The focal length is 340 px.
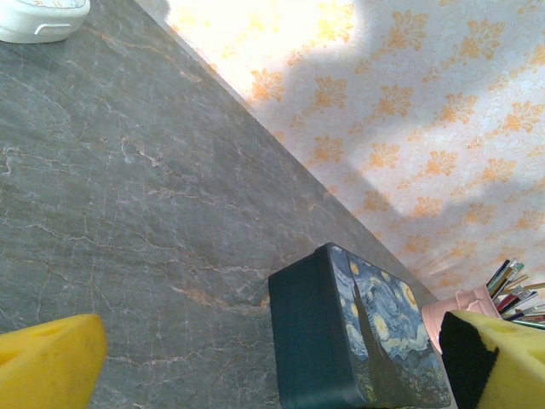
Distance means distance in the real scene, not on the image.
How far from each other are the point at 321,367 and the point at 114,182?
0.698 feet

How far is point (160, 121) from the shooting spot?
0.33 metres

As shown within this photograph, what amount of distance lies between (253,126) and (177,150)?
17.1 cm

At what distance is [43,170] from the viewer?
0.722ft

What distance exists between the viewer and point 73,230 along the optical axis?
21.5 cm

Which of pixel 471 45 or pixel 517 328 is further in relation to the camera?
pixel 471 45

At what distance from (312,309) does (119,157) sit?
20.5 centimetres

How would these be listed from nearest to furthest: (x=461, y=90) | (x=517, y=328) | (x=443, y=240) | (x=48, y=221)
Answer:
(x=517, y=328) < (x=48, y=221) < (x=461, y=90) < (x=443, y=240)

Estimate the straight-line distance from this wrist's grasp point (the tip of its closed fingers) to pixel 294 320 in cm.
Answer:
21.0

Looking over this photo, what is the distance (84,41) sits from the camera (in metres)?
0.31

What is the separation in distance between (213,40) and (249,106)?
10.5 centimetres

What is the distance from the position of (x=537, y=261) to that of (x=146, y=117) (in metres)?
0.77

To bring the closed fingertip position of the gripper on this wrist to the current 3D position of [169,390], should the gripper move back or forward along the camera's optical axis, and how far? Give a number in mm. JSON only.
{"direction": "forward", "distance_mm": 116}

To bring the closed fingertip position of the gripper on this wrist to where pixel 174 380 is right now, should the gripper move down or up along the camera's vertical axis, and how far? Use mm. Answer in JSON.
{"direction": "down", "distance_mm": 78}

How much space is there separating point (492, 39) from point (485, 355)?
1.626 ft

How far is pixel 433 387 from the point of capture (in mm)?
310

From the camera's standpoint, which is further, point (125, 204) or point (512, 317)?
point (512, 317)

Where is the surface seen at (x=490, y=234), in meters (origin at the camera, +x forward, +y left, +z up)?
(0.636, -0.425, -0.056)

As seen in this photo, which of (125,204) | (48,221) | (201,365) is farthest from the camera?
(125,204)

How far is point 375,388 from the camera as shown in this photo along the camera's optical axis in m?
0.24

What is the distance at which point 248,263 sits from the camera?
1.061 feet

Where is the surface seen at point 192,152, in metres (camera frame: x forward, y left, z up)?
(0.346, 0.079, 0.055)

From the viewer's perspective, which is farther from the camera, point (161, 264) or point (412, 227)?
point (412, 227)

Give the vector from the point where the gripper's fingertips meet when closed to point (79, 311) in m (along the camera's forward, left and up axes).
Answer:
(0.101, 0.112, -0.027)

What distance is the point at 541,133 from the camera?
501 mm

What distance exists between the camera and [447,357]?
0.09m

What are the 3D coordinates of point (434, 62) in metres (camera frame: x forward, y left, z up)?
(0.453, -0.227, 0.194)
